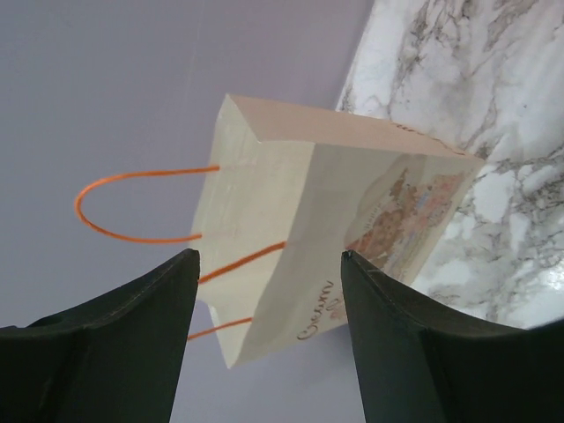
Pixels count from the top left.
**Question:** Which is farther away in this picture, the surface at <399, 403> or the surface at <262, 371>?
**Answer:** surface at <262, 371>

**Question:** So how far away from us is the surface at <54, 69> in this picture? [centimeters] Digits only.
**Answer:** 29.9

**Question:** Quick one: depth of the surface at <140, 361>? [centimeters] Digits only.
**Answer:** 9.0

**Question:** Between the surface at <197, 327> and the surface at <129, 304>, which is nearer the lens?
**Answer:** surface at <129, 304>

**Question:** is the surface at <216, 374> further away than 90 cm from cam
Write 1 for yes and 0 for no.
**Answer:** 0

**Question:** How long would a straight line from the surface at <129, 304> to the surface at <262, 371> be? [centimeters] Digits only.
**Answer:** 41.7

